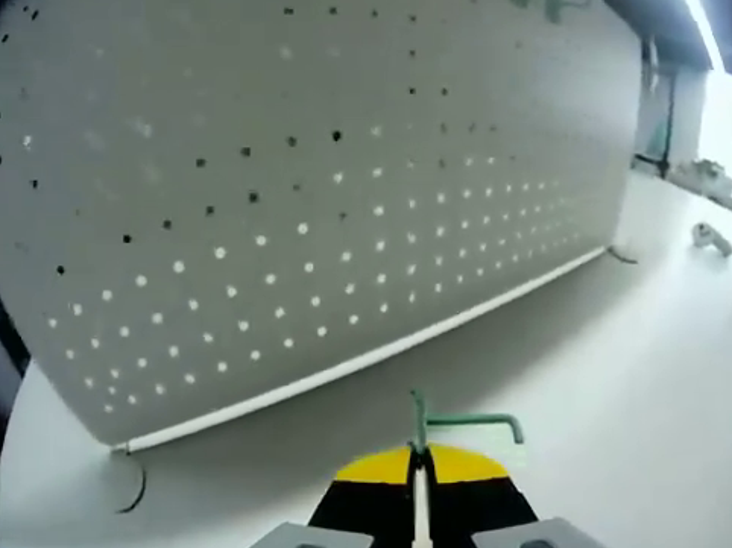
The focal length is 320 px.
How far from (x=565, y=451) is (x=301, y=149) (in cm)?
25.6

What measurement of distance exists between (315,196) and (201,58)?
0.350 ft

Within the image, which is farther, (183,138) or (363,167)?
(363,167)

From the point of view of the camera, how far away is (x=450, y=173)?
0.221 metres

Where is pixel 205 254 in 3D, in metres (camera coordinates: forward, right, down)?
(0.168, -0.092, -0.012)

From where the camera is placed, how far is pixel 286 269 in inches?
7.74

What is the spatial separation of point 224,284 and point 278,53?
0.133 meters

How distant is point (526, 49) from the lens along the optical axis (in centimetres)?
19.5

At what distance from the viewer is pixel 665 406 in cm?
16.6

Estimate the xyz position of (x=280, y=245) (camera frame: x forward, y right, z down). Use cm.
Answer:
(18.8, -5.1, -1.7)

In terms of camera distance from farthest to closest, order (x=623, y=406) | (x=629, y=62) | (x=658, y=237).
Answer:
(x=658, y=237)
(x=629, y=62)
(x=623, y=406)

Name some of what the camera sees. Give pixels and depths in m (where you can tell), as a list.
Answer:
- green metal hook (459, 422)
- white table (638, 365): 0.213 m
- white pegboard (304, 152): 0.170 m

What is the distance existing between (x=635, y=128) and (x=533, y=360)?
1.370 feet

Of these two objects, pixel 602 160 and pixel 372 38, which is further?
pixel 602 160

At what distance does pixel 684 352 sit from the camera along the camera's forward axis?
8.18 inches

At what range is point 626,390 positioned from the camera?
193 mm

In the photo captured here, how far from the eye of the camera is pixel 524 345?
26.2 centimetres

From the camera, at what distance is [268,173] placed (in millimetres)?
166
